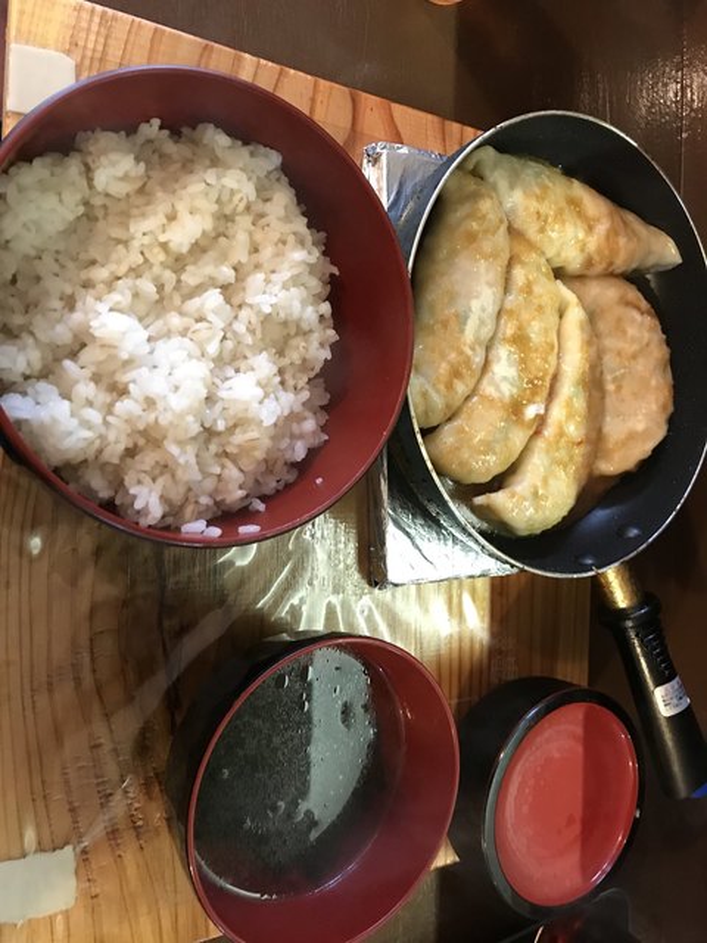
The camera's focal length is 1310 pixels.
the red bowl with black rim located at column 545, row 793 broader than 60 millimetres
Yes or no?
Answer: Yes
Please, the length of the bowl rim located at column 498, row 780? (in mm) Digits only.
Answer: 91
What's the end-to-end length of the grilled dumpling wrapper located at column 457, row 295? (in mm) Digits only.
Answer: 90
